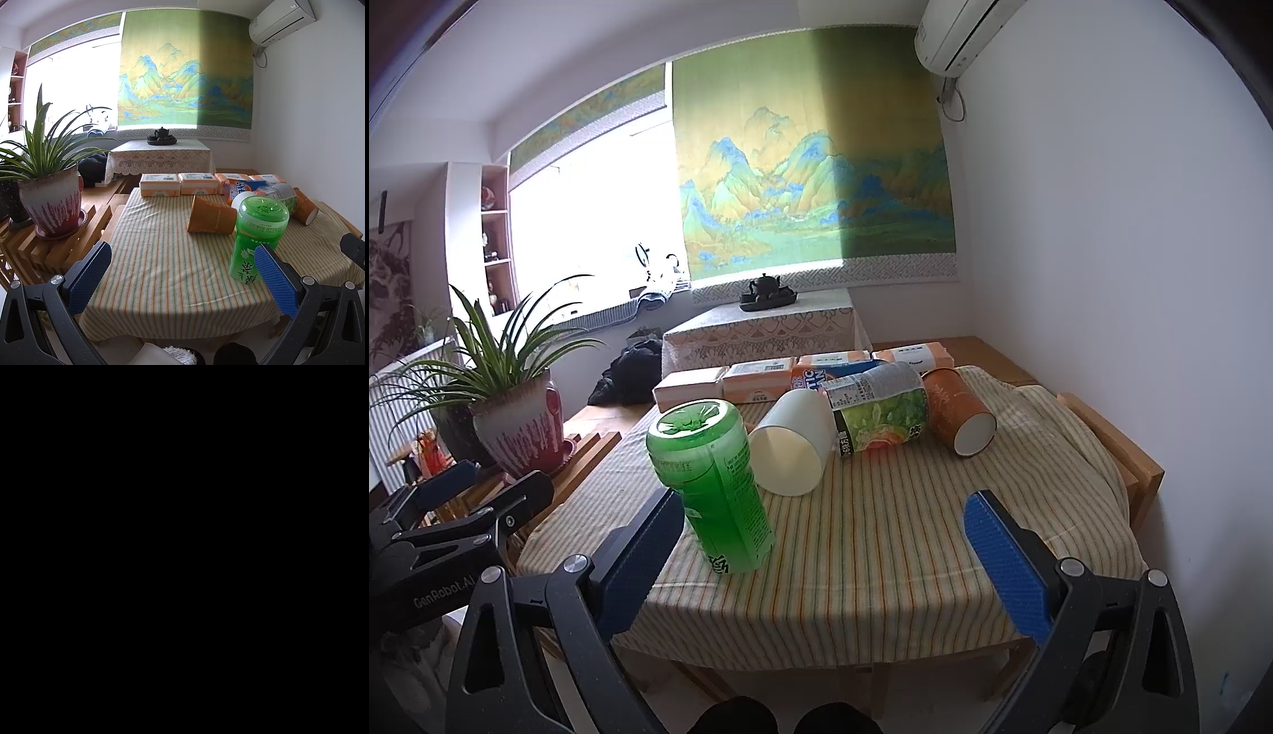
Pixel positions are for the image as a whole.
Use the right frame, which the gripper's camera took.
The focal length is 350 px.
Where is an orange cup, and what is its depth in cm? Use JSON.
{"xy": [956, 408], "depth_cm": 32.0}
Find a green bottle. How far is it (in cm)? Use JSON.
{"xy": [714, 485], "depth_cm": 19.6}
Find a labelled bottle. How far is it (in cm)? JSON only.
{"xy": [877, 408], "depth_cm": 32.8}
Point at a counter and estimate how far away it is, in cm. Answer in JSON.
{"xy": [877, 555], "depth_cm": 23.5}
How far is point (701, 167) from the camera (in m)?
1.524
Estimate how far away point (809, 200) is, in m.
1.600
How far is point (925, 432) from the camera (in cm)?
35.2
